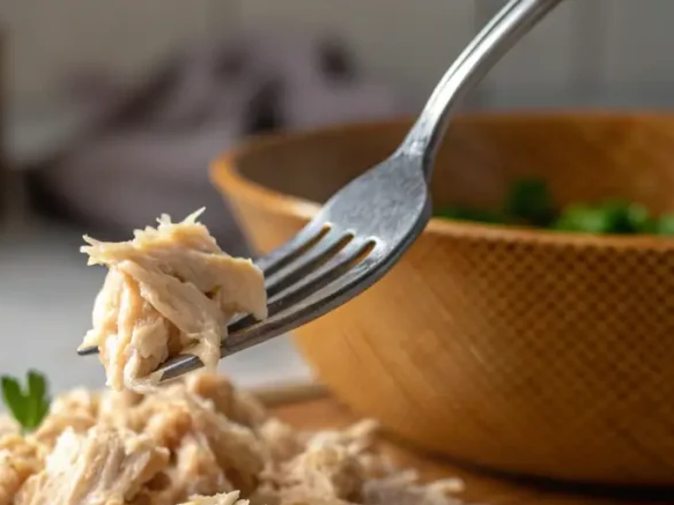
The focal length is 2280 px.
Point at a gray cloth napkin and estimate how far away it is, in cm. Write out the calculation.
Location: (193, 131)
Opposite edges: (34, 201), (349, 62)
Apparent size = sqrt((349 - 34)**2 + (201 - 62)**2) = 344 px
True size ~ 14.2 cm
Distance from the camera = focal length * true size / apparent size = 2280 * 14.2 / 344 = 94.1 cm
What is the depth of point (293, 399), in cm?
62.7
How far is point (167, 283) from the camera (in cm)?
46.2
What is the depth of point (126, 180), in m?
0.907
